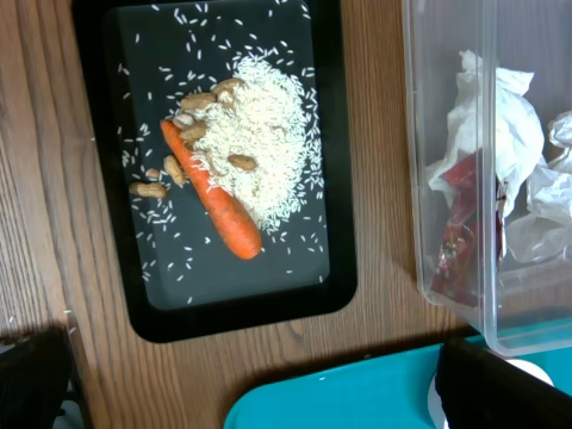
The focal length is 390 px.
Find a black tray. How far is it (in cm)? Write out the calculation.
Position in the image: (234, 293)
Edge pixels: (102, 172), (348, 155)
Size in the image = √((348 - 102)² + (172 - 155)²) = 247 px
Physical size ≈ 20.5 cm
Distance from the camera = focal length × physical size / size in the image = 390 × 20.5 / 247 = 32.4 cm
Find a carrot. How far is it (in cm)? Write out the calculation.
Position in the image: (236, 228)
Edge pixels: (161, 121), (255, 255)
Size in the image = √((255 - 161)² + (255 - 121)²) = 164 px
Physical size ≈ 12.9 cm
Distance from the camera = focal length × physical size / size in the image = 390 × 12.9 / 164 = 30.7 cm
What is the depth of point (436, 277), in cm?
35.5
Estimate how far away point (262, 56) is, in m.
0.31
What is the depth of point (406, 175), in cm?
35.5
